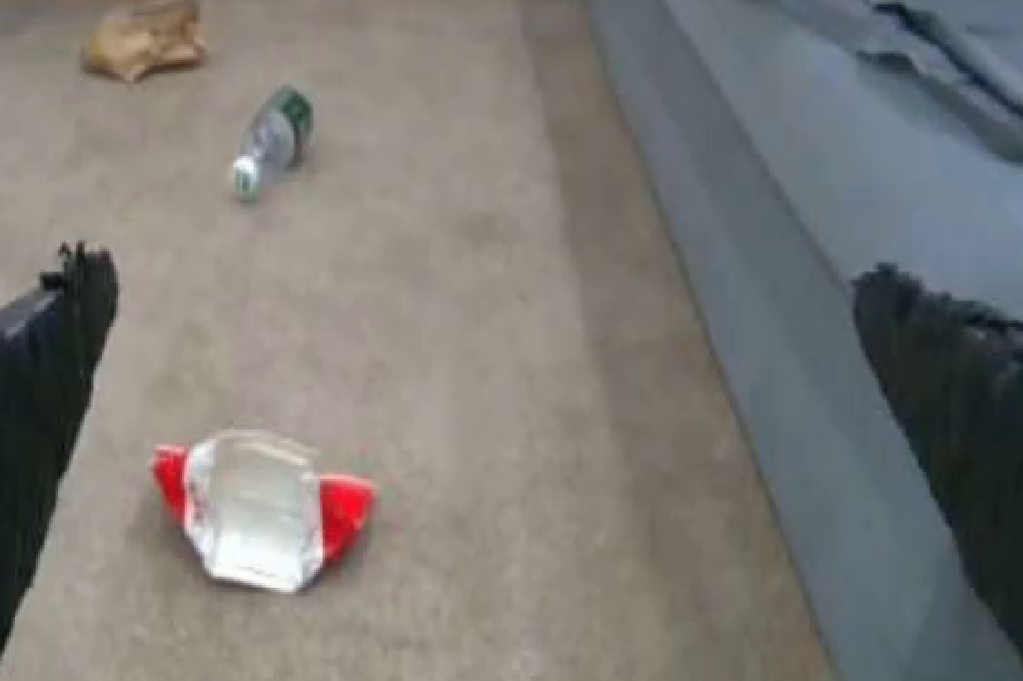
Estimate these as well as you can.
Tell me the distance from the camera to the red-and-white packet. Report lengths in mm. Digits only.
613
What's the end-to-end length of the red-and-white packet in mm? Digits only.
145
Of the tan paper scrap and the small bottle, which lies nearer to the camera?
small bottle
